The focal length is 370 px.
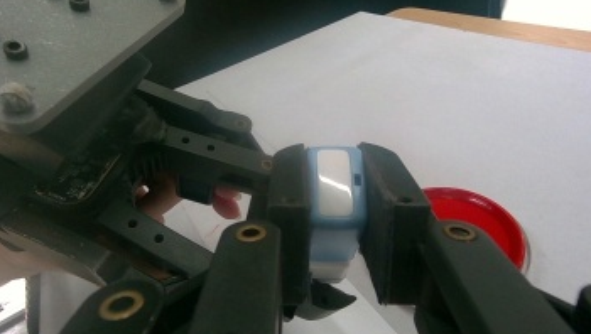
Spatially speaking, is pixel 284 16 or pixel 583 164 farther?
pixel 284 16

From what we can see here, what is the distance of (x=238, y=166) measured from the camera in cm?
14.1

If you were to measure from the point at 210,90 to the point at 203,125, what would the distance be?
0.323m

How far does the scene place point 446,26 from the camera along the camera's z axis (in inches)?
20.04

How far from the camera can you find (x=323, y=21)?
1221 millimetres

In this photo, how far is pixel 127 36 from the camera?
0.295ft

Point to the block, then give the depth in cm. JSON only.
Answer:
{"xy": [331, 198], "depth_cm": 9.0}

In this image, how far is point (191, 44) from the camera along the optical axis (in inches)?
42.26

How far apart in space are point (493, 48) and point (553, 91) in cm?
10.7

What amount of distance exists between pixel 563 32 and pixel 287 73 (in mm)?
332

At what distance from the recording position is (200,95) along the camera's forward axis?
17.72 inches

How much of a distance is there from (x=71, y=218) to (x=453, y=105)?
0.301 metres

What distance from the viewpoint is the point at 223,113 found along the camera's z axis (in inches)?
6.05

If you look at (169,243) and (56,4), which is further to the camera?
(169,243)

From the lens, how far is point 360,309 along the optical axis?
0.191 meters

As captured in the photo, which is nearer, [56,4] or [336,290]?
[56,4]

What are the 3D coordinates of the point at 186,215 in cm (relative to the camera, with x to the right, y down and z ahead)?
(-8.3, 3.7, 28.1)

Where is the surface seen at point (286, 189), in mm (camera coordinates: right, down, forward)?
(-2, 5, 81)
